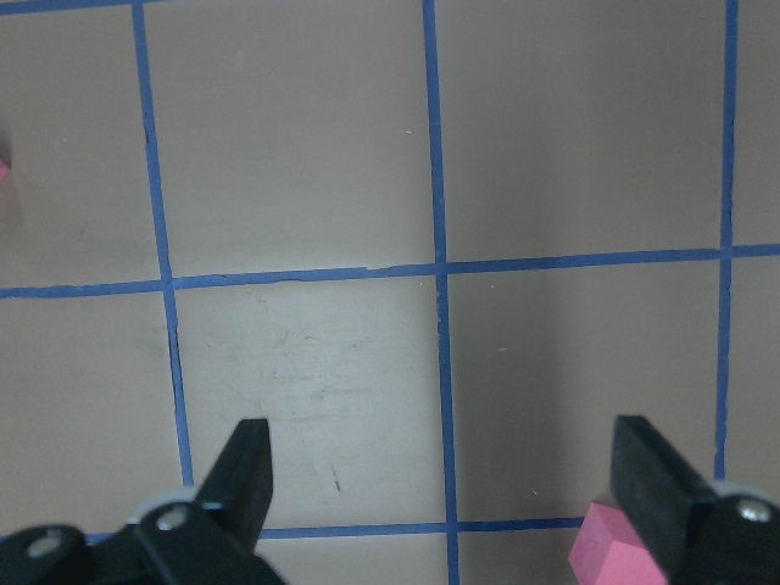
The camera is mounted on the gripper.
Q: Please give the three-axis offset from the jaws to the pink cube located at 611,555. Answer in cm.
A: right: 15.0, then down: 22.7, then forward: 25.3
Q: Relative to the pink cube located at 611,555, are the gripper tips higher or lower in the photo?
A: higher
